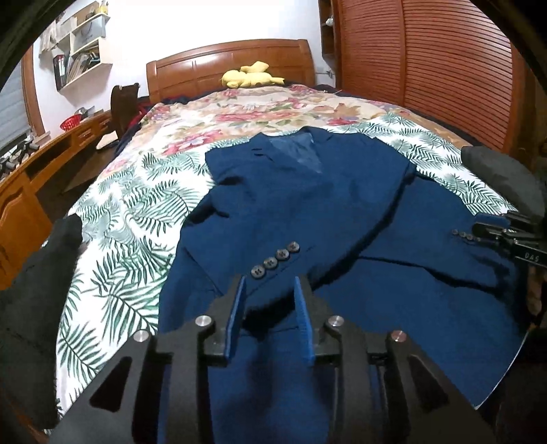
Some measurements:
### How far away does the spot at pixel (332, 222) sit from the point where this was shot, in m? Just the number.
0.239

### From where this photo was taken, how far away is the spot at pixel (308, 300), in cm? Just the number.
9.4

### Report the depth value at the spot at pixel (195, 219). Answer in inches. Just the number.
10.7

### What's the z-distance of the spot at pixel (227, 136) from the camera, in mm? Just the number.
611

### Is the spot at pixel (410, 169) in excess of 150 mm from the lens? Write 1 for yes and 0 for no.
1

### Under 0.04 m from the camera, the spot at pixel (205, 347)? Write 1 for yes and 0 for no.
0

